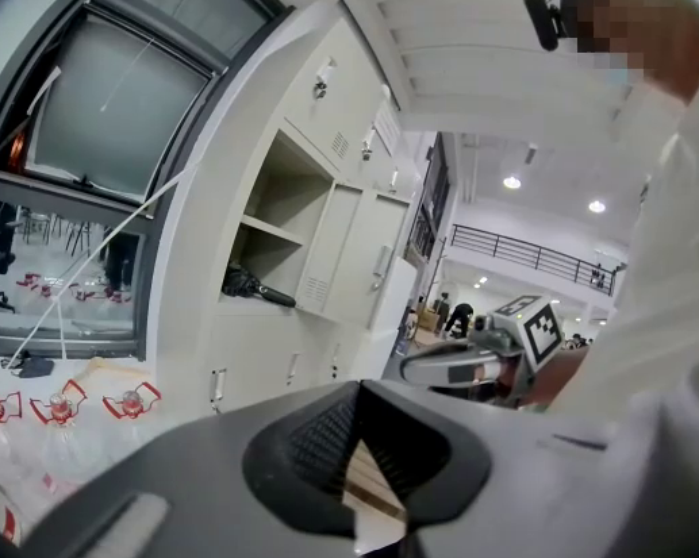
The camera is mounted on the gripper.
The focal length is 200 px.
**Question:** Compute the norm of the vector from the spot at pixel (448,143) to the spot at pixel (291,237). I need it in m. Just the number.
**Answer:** 4.661

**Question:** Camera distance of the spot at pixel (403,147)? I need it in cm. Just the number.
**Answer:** 91.1

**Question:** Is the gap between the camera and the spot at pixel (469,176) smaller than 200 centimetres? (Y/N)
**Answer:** N.

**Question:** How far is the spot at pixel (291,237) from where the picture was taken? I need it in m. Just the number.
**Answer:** 0.607

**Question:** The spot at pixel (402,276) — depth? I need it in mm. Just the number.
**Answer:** 1274

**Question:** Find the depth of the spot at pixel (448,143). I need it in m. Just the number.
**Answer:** 3.636

